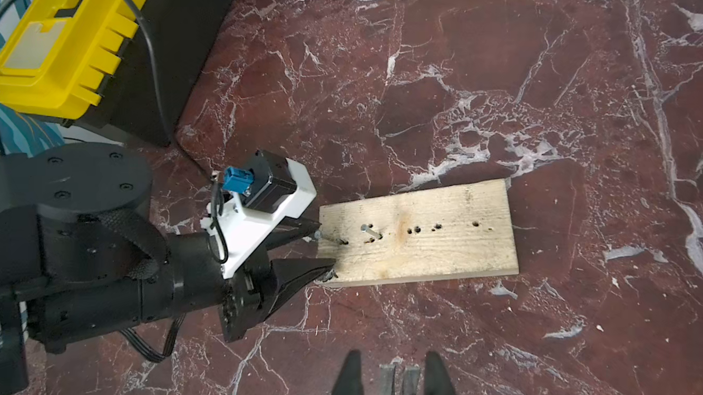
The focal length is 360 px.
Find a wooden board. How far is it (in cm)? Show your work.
Location: (464, 242)
Endpoints: (318, 254), (511, 226)
Span in pixels = sqrt((511 - 318)**2 + (254 - 226)**2) = 195 px
Physical span ~ 19.9 cm
Depth = focal length * physical span / span in pixels = 360 * 19.9 / 195 = 36.7 cm
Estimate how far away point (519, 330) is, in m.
0.331
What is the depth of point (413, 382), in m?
0.083
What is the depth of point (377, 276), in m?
0.352
